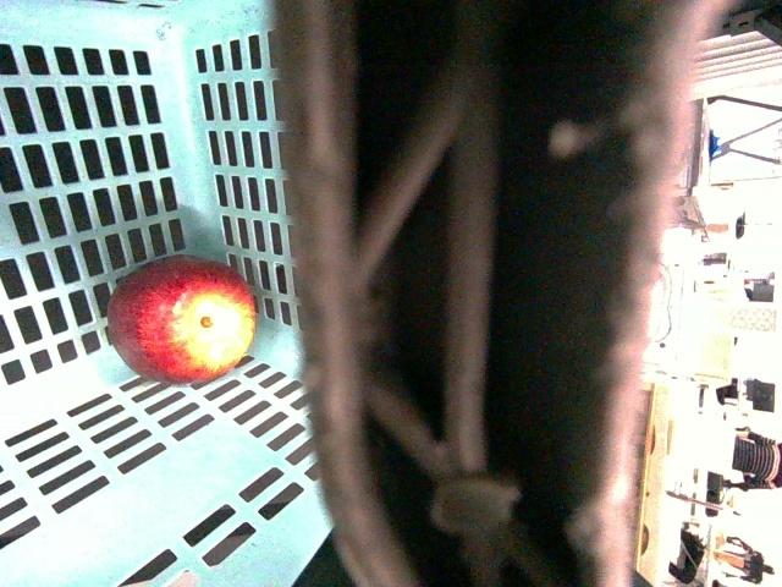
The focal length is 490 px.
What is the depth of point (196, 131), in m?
0.286
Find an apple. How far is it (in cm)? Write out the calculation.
Pixel: (185, 318)
Edge pixels: (108, 319), (255, 319)
Apparent span = 255 - 108 = 147 px
Real span: about 7.7 cm
Distance = focal length * real span / apparent span = 490 * 7.7 / 147 = 25.7 cm
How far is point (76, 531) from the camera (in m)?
0.206
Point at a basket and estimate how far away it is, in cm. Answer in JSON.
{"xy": [282, 405], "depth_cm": 27.9}
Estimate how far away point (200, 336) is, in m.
0.259
